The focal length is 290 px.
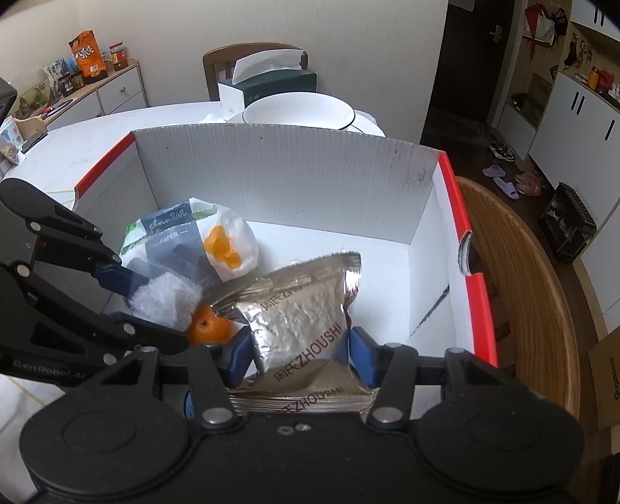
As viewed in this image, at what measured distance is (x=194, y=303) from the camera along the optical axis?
18.7cm

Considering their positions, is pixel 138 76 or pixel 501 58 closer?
pixel 138 76

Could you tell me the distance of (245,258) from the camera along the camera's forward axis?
0.218m

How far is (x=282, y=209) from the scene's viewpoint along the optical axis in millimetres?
267

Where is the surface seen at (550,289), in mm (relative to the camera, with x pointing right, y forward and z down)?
(240, 204, 24)

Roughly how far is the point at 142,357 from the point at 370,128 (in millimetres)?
336

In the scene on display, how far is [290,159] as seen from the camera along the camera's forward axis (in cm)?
22.3

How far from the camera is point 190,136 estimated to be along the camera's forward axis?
218 mm

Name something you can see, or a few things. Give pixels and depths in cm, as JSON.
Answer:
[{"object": "tissue pack", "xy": [186, 240], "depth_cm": 18.8}, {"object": "silver foil snack packet", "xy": [298, 314], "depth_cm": 13.2}, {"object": "orange", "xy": [209, 330], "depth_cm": 18.6}, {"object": "plate", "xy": [298, 113], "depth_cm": 29.6}, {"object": "green tissue box", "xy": [271, 83], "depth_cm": 37.5}]

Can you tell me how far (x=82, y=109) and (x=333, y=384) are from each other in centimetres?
117.7

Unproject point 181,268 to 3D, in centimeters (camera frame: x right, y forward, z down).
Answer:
(-8.4, 18.6, 0.2)

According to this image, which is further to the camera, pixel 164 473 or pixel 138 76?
pixel 138 76

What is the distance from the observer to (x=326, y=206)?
0.254m

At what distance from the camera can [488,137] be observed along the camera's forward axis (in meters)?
2.052

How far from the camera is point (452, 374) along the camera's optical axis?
70 millimetres

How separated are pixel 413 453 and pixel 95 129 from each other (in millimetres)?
763

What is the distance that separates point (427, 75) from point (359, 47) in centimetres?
28.9

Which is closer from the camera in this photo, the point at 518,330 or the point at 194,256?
the point at 194,256
